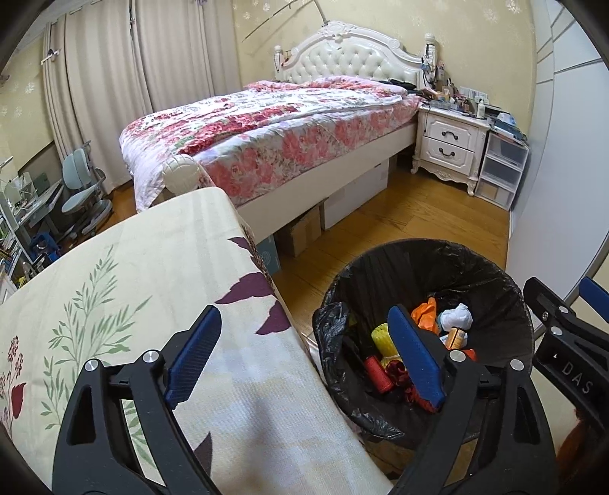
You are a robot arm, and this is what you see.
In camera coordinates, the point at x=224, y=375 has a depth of 13.1 centimeters.
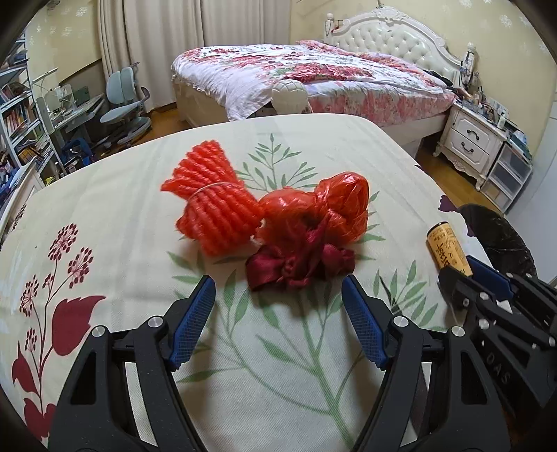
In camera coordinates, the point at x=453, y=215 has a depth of 17.4 centimeters.
